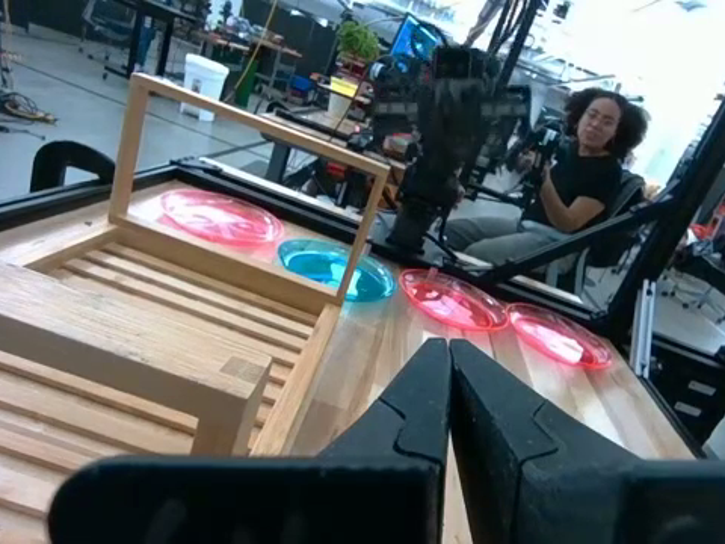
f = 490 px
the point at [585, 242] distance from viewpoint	0.716 m.
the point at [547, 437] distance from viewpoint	0.061 m.
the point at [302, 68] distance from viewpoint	4.855 m.
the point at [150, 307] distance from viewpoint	0.443 m.
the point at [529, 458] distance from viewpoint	0.057 m.
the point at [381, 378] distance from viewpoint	0.451 m.
